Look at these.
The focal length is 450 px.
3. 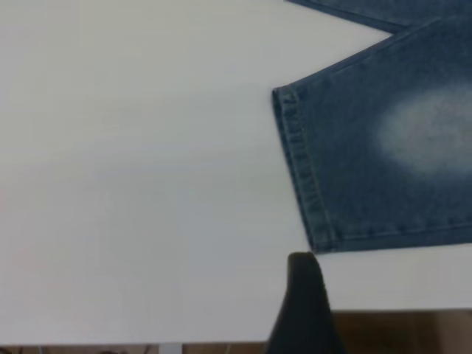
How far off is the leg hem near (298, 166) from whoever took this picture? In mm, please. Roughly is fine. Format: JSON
{"result_mm": 438}
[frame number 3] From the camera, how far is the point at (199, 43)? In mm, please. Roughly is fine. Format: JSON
{"result_mm": 522}
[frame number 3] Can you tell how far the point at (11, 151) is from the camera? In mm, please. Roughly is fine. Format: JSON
{"result_mm": 485}
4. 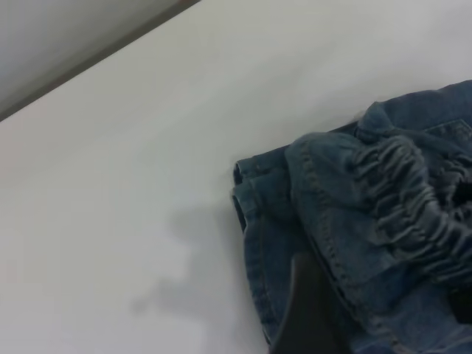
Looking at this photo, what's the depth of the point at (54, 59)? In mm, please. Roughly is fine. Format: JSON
{"result_mm": 466}
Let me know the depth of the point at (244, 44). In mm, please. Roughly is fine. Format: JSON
{"result_mm": 438}
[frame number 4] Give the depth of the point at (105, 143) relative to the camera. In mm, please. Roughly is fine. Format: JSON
{"result_mm": 411}
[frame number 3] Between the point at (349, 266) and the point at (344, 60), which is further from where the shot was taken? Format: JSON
{"result": "point at (344, 60)"}
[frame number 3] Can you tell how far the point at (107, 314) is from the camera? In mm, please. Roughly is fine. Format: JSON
{"result_mm": 395}
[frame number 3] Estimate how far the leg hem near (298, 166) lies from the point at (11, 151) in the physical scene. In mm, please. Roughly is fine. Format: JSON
{"result_mm": 304}
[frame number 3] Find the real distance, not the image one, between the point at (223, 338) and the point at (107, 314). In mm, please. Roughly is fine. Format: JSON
{"result_mm": 105}
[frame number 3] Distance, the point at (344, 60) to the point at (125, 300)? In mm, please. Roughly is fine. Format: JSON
{"result_mm": 329}
